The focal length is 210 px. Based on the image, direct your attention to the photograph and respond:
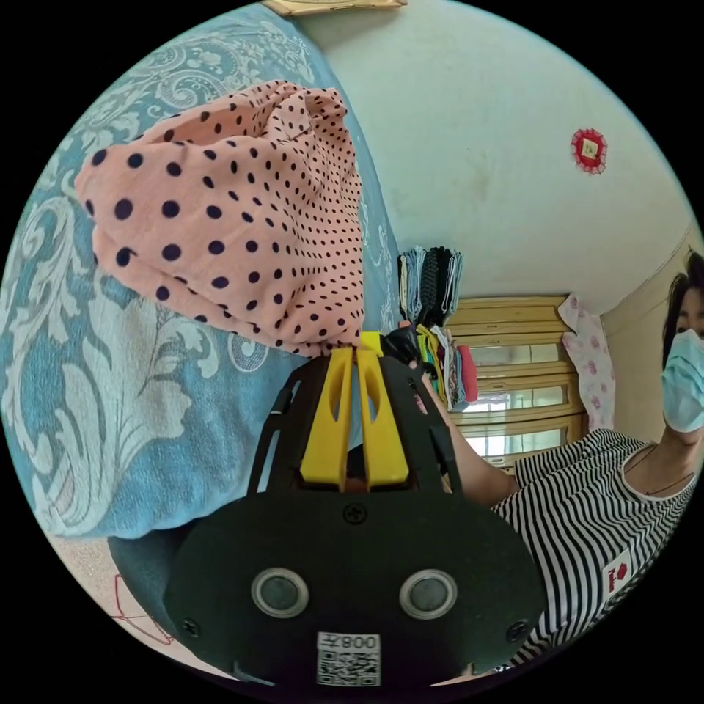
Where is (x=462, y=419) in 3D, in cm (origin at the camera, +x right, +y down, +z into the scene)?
(124.6, 68.7, 211.2)

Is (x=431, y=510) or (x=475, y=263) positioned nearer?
(x=431, y=510)

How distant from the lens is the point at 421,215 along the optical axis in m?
1.26

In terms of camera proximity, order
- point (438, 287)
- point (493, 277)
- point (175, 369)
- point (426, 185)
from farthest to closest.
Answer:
point (493, 277) → point (438, 287) → point (426, 185) → point (175, 369)

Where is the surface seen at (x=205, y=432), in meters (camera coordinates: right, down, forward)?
(-0.112, 0.055, 0.126)

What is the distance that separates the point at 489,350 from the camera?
2.14 meters

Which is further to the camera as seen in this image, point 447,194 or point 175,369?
point 447,194

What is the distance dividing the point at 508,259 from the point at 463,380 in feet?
4.33

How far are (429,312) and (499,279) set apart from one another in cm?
131.6

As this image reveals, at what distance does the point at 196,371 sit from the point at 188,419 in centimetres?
3.7

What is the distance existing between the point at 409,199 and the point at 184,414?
1604mm

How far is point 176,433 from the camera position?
0.336ft

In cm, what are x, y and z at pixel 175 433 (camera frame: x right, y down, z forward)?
(-12.0, 5.0, 10.2)

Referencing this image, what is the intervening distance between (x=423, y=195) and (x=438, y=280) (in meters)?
0.63

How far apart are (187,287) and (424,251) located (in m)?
1.73

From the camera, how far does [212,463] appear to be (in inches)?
4.83

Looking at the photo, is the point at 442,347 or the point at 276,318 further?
the point at 442,347

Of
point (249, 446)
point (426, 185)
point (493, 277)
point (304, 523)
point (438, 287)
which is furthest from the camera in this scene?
point (493, 277)

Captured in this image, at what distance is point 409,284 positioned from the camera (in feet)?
4.70

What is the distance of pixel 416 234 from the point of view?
1471mm

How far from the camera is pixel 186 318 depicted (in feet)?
0.40

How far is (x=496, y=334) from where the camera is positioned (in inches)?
82.54

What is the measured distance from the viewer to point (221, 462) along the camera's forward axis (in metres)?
0.13
